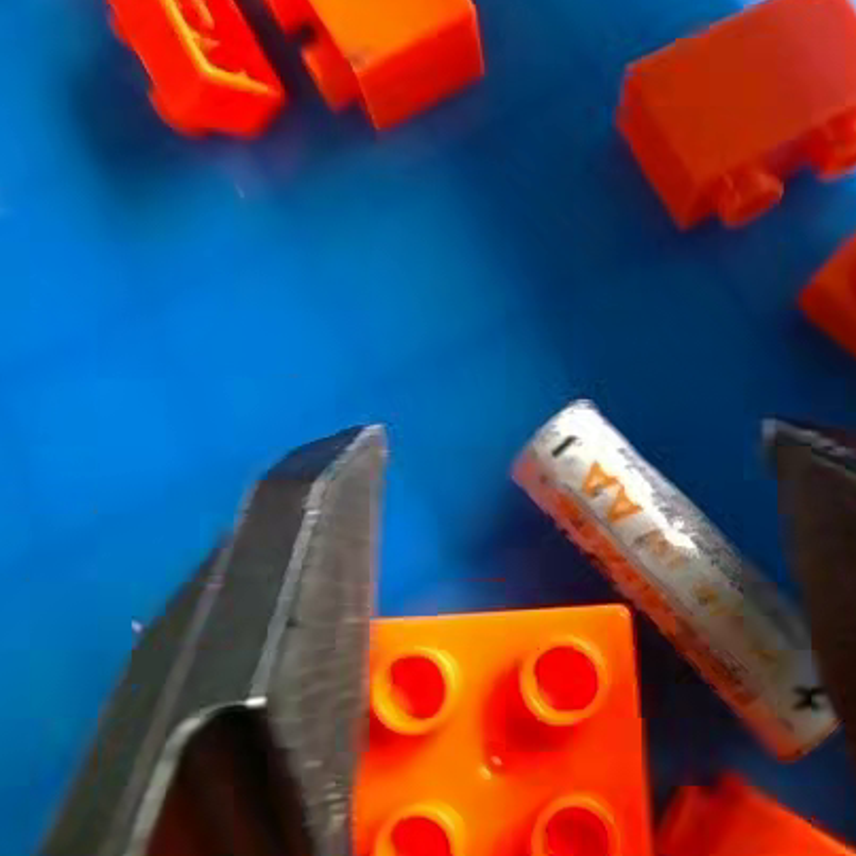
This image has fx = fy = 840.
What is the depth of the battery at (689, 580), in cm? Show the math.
Physical size ≈ 4.9 cm
Edges: (542, 425), (833, 732)
Size in the image = √((833 - 542)² + (732 - 425)²) = 423 px
Depth = focal length × physical size / size in the image = 840 × 4.9 / 423 = 9.7 cm
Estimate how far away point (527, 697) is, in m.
0.09
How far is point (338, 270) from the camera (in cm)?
12.9
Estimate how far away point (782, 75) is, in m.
0.12
